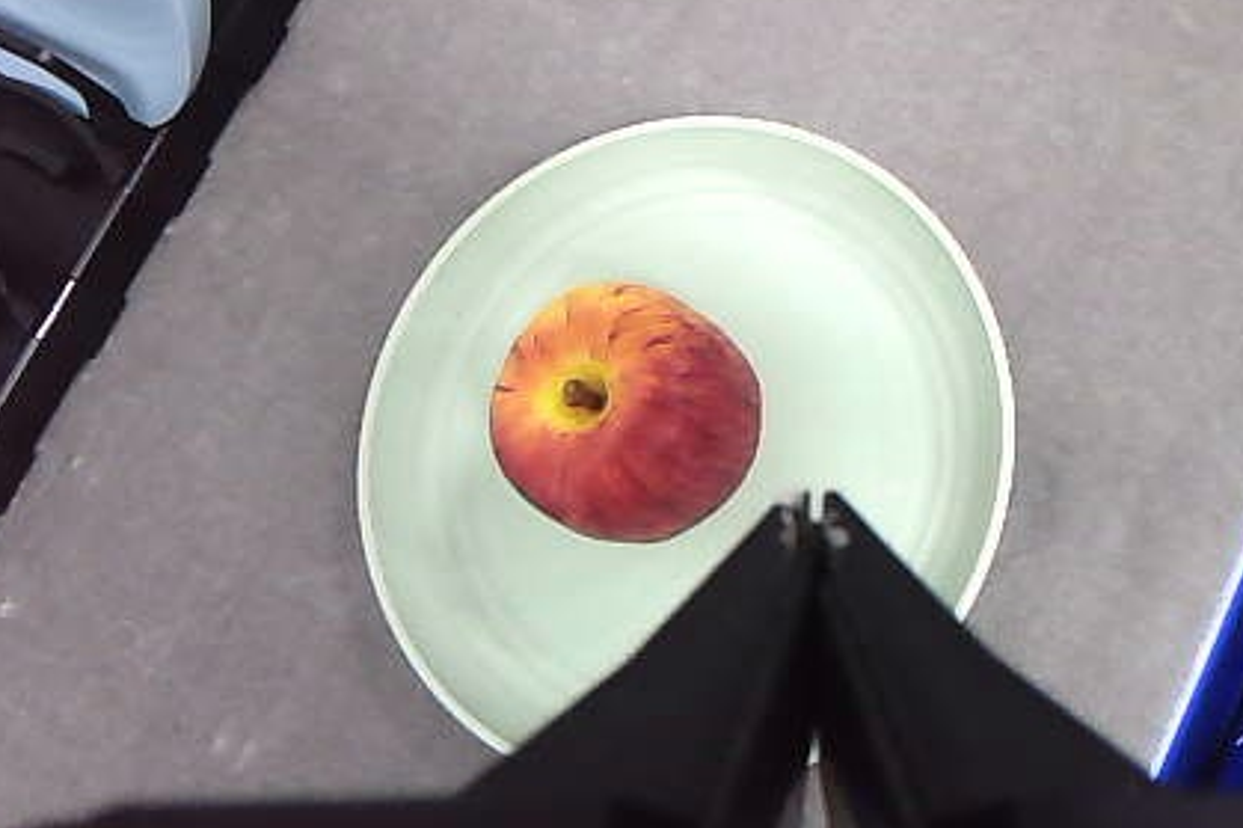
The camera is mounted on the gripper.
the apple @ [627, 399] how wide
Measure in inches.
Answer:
It measures about 2.9 in.
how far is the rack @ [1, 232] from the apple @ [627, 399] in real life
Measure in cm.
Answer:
Approximately 27.4 cm.
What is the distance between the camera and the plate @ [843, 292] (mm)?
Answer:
About 418 mm from the camera.
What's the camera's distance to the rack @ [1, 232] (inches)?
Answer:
It's roughly 18.9 in from the lens.
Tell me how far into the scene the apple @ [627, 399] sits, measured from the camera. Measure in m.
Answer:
Looks like 0.355 m.
